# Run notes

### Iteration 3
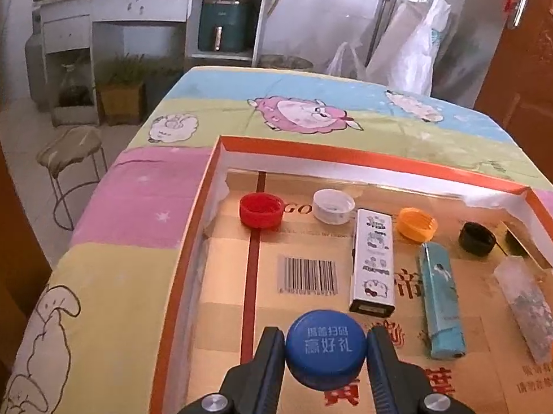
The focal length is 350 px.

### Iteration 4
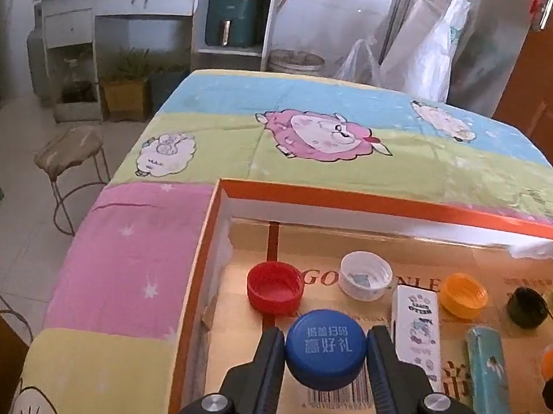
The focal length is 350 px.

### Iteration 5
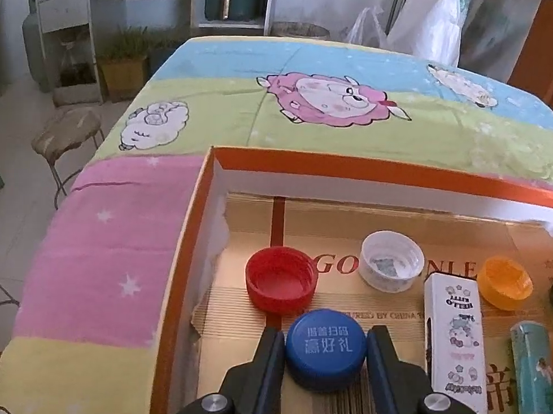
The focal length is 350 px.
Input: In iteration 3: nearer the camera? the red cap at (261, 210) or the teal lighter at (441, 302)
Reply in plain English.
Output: The teal lighter, by the look of it.
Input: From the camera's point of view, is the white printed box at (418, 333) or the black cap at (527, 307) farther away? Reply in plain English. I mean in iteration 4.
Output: I'd go with the black cap.

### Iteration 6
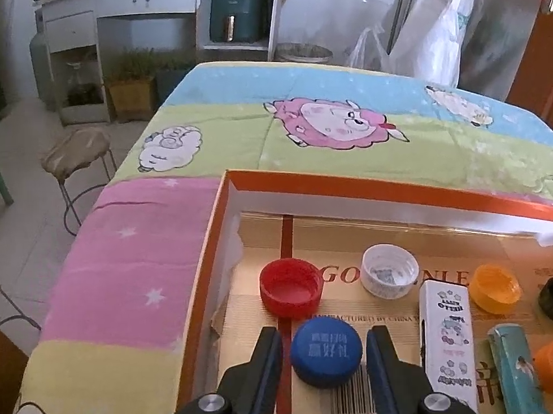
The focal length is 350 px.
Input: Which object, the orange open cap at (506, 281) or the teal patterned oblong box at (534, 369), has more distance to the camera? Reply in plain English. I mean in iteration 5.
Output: The orange open cap sits farther back.
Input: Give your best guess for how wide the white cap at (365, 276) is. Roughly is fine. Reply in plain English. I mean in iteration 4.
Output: My estimate is 3 cm.
